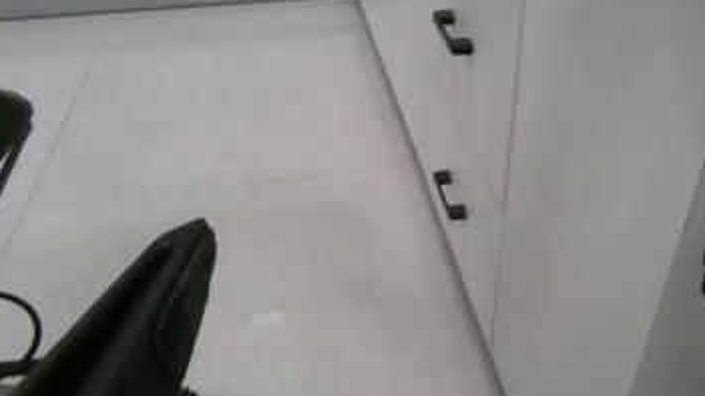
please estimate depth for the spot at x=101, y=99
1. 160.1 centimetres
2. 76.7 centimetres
1. 160.1 centimetres
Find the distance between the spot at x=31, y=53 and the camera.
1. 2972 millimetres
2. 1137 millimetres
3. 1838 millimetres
3. 1838 millimetres
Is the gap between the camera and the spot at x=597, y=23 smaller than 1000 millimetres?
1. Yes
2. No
1. Yes
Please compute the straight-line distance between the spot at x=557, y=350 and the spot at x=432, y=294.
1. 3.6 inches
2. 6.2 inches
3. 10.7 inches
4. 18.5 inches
4. 18.5 inches
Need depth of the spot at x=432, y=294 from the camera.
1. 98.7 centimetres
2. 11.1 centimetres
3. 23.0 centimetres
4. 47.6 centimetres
1. 98.7 centimetres
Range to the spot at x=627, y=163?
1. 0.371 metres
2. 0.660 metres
1. 0.371 metres
